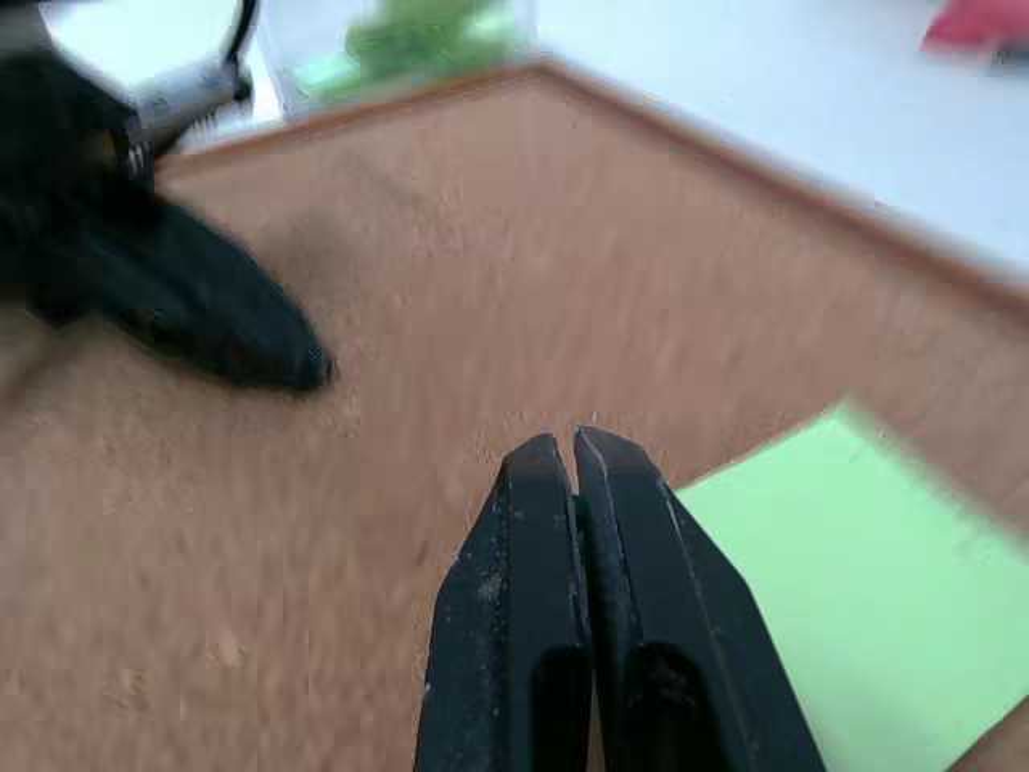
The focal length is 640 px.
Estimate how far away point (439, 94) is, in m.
0.300
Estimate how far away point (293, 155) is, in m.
0.265
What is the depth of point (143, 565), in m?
0.126
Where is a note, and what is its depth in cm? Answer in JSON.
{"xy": [852, 563], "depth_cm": 11.5}
